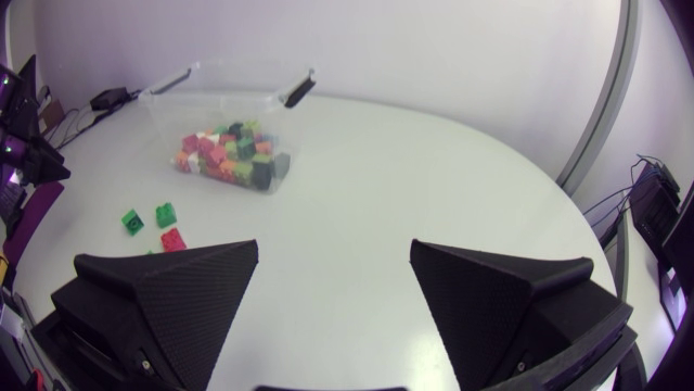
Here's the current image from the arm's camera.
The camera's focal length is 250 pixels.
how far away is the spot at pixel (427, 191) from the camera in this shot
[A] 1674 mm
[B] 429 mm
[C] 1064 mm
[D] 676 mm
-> B
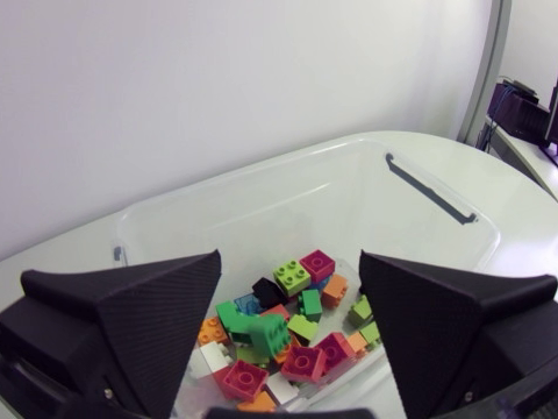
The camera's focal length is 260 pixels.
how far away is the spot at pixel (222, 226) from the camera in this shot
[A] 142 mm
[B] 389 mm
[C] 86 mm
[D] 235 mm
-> D
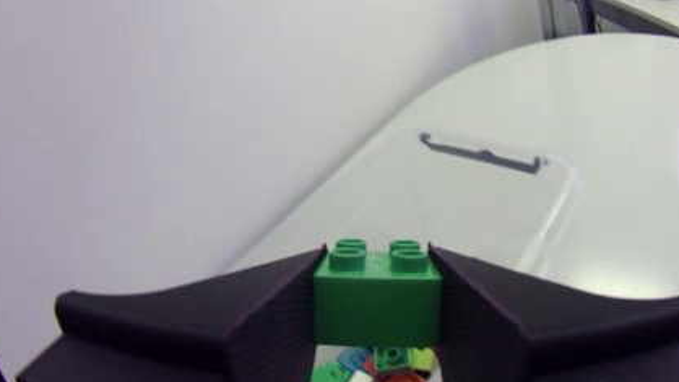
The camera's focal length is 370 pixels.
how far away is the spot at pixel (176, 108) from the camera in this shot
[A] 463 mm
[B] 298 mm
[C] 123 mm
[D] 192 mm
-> A
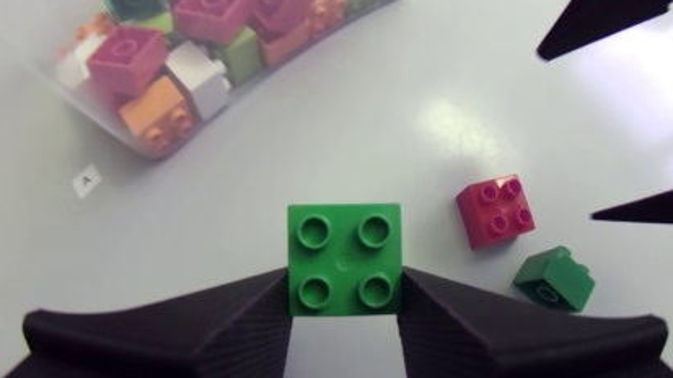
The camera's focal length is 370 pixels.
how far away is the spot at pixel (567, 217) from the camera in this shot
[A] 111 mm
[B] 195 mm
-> B
